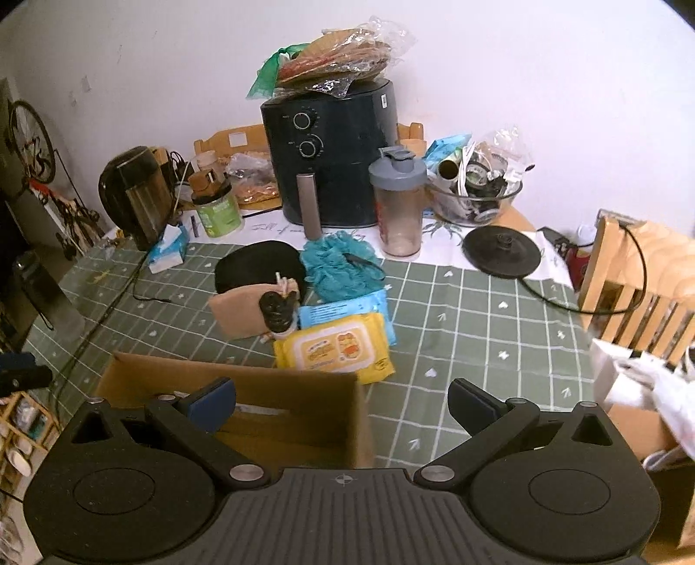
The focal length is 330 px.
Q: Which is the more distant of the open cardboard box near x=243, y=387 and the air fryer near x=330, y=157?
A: the air fryer
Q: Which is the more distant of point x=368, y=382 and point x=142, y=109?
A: point x=142, y=109
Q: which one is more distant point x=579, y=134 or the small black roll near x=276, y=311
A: point x=579, y=134
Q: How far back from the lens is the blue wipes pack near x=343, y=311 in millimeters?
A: 428 mm
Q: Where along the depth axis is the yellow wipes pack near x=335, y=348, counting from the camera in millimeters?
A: 385 mm
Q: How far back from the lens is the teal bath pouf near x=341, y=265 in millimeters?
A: 421 mm
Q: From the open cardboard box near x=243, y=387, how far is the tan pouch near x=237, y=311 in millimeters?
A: 196 mm
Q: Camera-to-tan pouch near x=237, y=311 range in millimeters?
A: 425 mm
